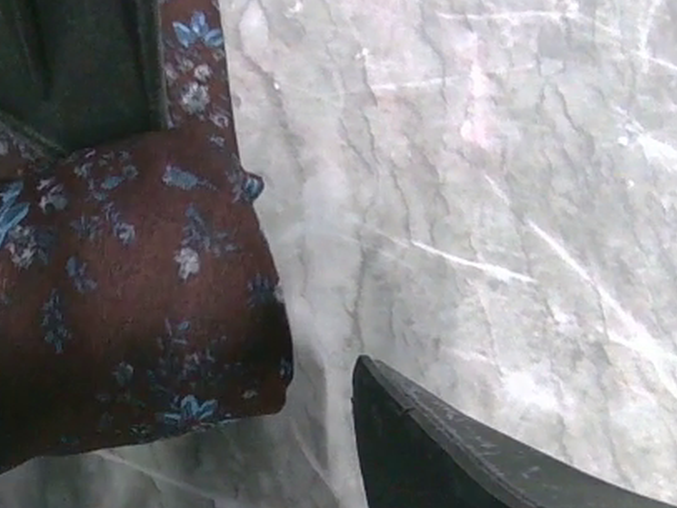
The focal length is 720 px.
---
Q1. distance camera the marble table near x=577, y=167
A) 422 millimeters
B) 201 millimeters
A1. B

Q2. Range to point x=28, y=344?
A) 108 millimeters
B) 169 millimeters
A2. A

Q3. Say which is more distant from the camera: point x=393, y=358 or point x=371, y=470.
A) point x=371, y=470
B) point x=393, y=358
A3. B

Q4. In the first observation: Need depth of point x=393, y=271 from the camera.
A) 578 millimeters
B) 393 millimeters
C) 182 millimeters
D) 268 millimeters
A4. C

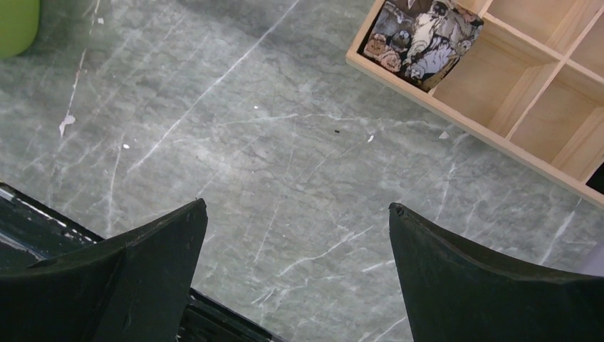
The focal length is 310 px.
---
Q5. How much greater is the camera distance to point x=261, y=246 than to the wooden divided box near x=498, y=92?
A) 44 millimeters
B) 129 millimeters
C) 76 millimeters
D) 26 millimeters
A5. C

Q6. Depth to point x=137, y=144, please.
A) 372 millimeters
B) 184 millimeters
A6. A

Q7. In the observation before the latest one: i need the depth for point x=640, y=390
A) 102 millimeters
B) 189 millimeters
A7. B

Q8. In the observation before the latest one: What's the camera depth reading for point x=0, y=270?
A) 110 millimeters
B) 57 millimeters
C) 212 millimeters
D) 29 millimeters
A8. A

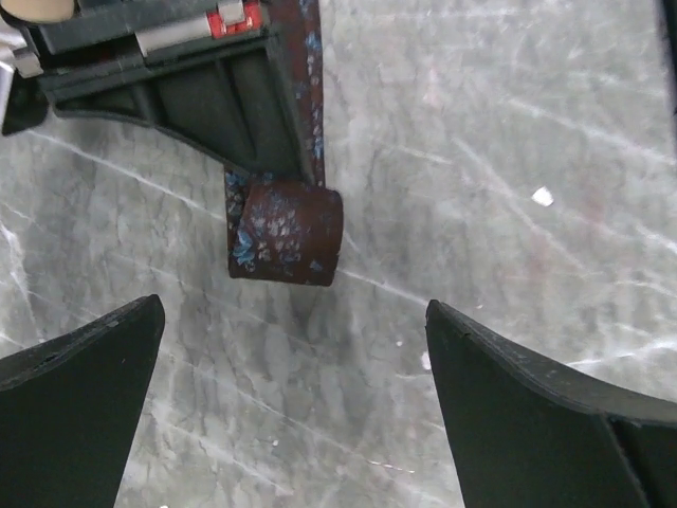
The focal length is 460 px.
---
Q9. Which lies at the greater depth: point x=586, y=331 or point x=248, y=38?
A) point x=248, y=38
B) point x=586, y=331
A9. B

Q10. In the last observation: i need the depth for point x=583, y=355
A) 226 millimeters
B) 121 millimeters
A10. A

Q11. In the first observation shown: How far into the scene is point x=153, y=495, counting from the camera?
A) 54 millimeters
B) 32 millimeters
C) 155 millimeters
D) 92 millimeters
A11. C

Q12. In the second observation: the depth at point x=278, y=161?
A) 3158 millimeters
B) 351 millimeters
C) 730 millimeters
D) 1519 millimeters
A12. B

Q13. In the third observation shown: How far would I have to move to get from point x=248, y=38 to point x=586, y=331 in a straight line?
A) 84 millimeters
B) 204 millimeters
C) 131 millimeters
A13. B

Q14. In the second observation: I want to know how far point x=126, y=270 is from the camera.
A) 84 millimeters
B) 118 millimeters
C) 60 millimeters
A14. A

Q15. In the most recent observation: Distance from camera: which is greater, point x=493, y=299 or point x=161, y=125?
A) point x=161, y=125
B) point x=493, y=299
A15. B

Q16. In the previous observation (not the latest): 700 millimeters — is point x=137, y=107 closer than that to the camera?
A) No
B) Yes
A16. B

